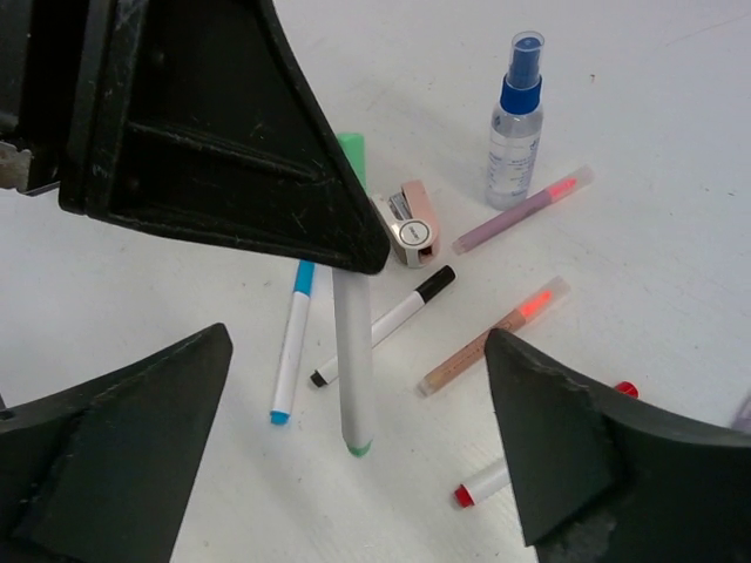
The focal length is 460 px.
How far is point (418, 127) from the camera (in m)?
0.402
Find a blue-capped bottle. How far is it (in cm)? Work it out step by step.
Position in the image: (518, 114)
Endpoints: (492, 118), (541, 123)
Apparent span = √((541 - 492)² + (123 - 118)²) = 49 px
True span ≈ 3.0 cm
Depth = focal length · true span / apparent span = 460 · 3.0 / 49 = 28.2 cm
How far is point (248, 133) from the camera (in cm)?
12.0
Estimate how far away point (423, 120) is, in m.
0.405
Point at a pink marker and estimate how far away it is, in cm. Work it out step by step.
Position in the image: (582, 176)
Endpoints: (454, 249), (591, 172)
Apparent span = √((591 - 454)² + (249 - 172)²) = 157 px
True span ≈ 12.2 cm
Depth = focal length · true span / apparent span = 460 · 12.2 / 157 = 35.7 cm
